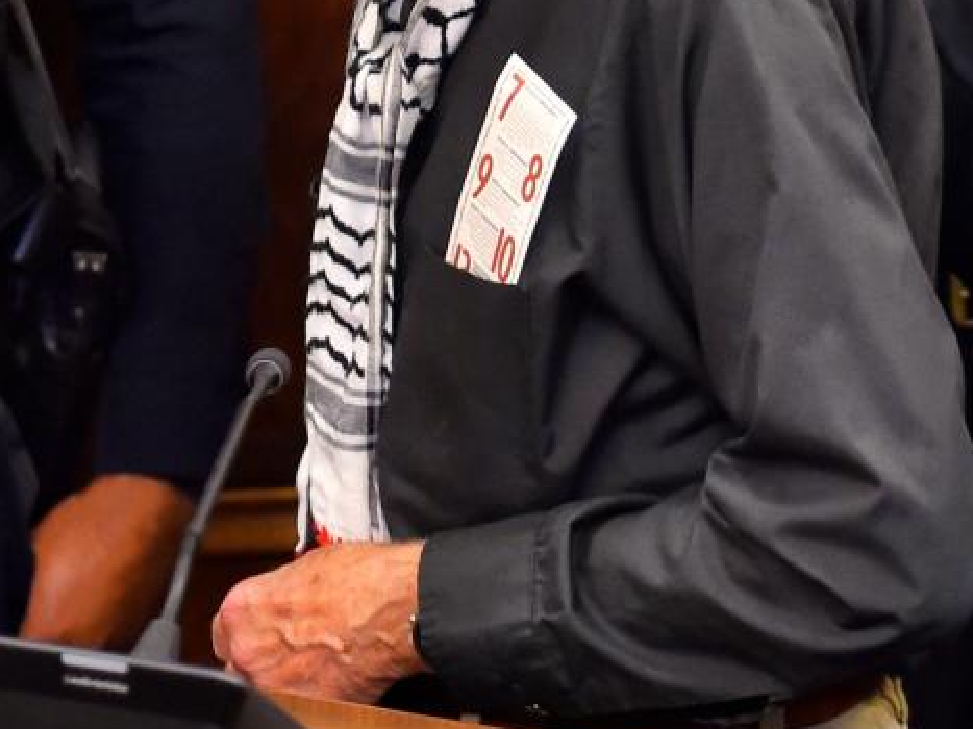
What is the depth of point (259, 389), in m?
3.767
